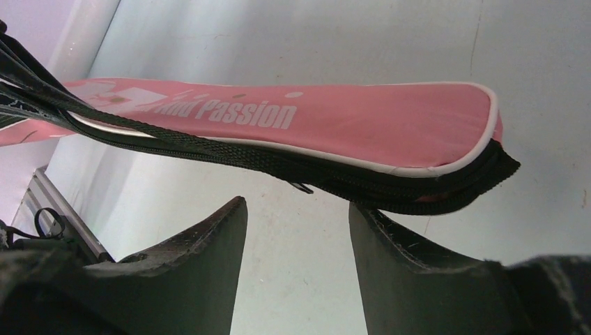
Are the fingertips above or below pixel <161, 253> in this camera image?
In the camera image, the fingertips are above pixel <161, 253>.
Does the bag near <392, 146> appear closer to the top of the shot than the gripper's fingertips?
Yes.
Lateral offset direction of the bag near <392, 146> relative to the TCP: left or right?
Right, no doubt.
